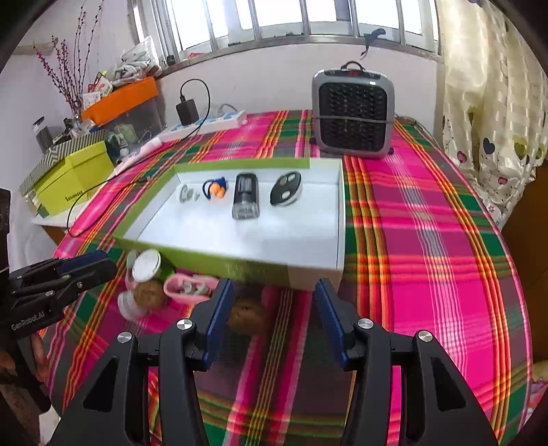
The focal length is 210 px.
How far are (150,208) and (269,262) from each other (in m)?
0.203

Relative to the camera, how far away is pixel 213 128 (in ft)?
1.497

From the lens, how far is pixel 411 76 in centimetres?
38.3

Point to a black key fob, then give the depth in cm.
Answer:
(286,189), 22.2 cm

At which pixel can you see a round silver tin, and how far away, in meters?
(146, 265), 0.164 meters

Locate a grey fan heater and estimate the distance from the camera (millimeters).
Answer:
[355, 113], 236 millimeters

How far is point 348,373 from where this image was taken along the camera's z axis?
113 mm

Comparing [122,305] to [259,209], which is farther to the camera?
[259,209]

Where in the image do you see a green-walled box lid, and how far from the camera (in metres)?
(253, 269), 0.154 metres

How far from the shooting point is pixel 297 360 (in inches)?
4.97

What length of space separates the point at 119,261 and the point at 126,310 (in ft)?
0.335

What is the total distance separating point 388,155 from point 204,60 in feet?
1.964

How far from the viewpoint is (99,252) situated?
15.6cm

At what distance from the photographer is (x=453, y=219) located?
0.183 meters

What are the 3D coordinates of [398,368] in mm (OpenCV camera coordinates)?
(90, 98, 106)

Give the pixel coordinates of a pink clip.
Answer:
(190, 288)

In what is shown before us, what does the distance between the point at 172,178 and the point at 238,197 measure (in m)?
0.138

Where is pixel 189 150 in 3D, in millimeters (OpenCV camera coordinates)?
(-179, -172, 406)

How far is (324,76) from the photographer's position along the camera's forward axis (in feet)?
0.719

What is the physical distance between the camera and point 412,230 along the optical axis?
18.4 cm

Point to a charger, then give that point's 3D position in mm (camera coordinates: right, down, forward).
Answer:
(186,112), at (-222, -306, 453)

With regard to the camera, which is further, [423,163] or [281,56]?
[281,56]

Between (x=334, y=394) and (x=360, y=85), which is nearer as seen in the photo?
(x=334, y=394)
